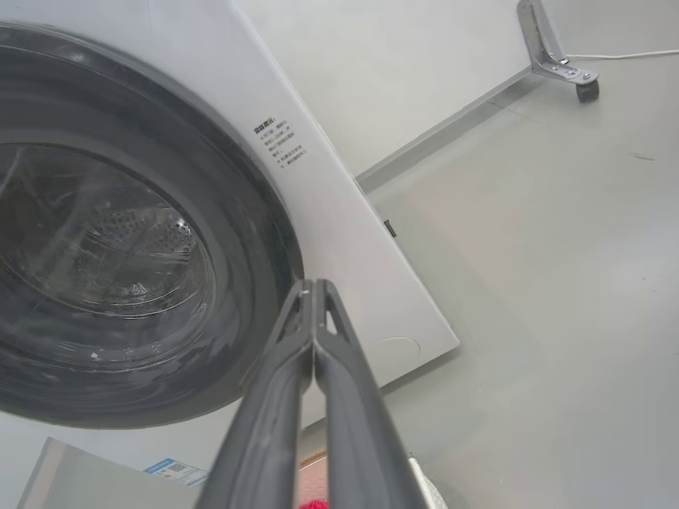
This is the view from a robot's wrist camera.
<question>How far off is the spot at pixel (378, 343) from whoever took this picture?
A. 0.510 m
B. 1.092 m</question>
<answer>A.</answer>
<question>How far off is the spot at pixel (300, 61) from whoever took this picture?
A. 0.210 m
B. 0.786 m
C. 0.108 m
D. 0.406 m</question>
<answer>B.</answer>
<question>How far off is the spot at pixel (296, 230) from whoever took this picture?
A. 0.371 m
B. 0.075 m
C. 0.127 m
D. 0.217 m</question>
<answer>A.</answer>
